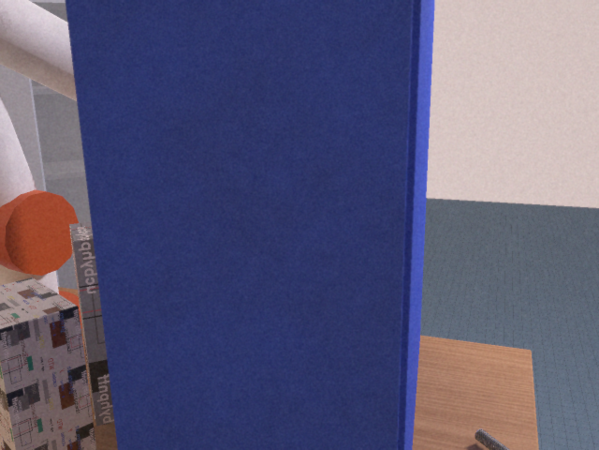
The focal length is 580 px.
Compared with pixel (342, 303), is pixel (13, 215) farther from the camera? Yes or no?
Answer: Yes.
Compared with pixel (571, 384), is pixel (334, 64) farther from the camera? Yes or no?
Answer: No.
Compared with pixel (65, 315), is pixel (127, 129) farther from the camera? Yes or no?
Answer: No.
Tell me the distance from the viewpoint to pixel (48, 283). Tell me briefly.
Answer: Roughly 788 mm.
I need the actual distance from pixel (342, 303) to pixel (334, 64), not the on-screen one. Tell me briefly.
Answer: approx 113 mm
